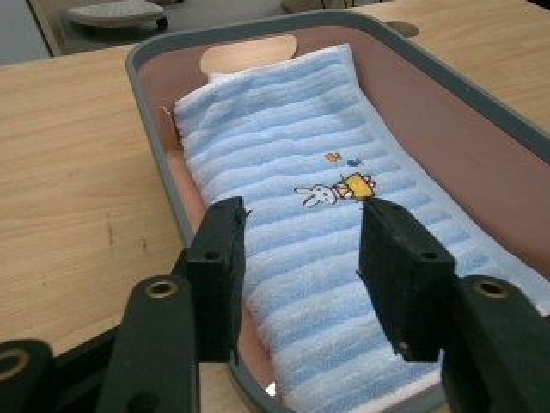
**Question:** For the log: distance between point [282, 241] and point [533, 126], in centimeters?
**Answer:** 15.1 cm

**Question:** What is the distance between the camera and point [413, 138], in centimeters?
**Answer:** 28.1 cm

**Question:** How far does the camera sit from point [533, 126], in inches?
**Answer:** 8.0 in

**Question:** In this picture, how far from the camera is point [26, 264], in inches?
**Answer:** 9.2 in

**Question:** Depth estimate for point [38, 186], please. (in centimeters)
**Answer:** 28.0 cm

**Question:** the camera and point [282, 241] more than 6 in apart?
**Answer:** yep

